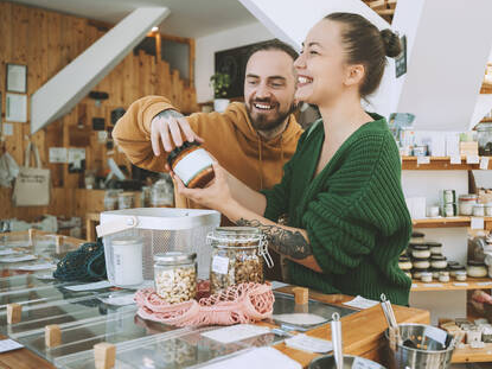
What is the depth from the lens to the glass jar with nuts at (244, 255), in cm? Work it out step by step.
Opposite edges: (221, 226), (221, 290)
Actual span across the line of sight ≈ 14.6 cm
Span in pixels = 290 − 226 = 64 px
Focal length ≈ 480 px
Distance from the camera = focal length × actual span ÷ span in pixels = 480 × 14.6 ÷ 64 = 109.5 cm
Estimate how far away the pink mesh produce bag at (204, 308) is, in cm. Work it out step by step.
Opposite edges: (137, 309), (274, 302)
Actual span across the line of sight ≈ 29.6 cm
Span in pixels = √((274 − 137)² + (309 − 302)²) = 137 px
Distance from the camera = focal length × actual span ÷ span in pixels = 480 × 29.6 ÷ 137 = 103.7 cm
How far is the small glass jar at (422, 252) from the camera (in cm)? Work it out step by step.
Opposite edges: (410, 252), (430, 252)
Actual span across the line of sight ≈ 13.5 cm
Span in pixels = 430 − 410 = 20 px
Distance from the camera = focal length × actual span ÷ span in pixels = 480 × 13.5 ÷ 20 = 324.0 cm
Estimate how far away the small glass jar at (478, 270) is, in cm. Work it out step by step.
Opposite edges: (466, 269), (487, 269)
Actual span across the line of sight ≈ 15.2 cm
Span in pixels = 487 − 466 = 21 px
Distance from the camera = focal length × actual span ÷ span in pixels = 480 × 15.2 ÷ 21 = 347.4 cm
